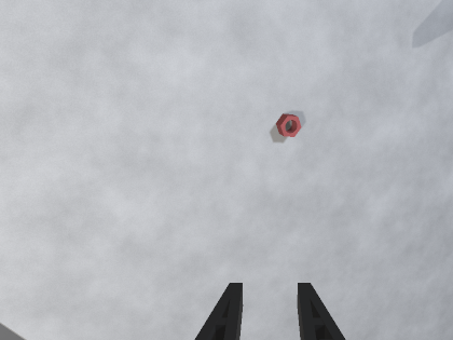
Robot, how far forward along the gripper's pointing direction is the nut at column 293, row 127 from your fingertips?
26.3 cm
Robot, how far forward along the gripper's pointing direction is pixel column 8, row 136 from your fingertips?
16.9 cm
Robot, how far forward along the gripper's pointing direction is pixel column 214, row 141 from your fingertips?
23.6 cm
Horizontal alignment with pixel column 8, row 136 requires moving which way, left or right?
left
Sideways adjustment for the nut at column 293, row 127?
2.3 cm right
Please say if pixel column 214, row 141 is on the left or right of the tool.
left
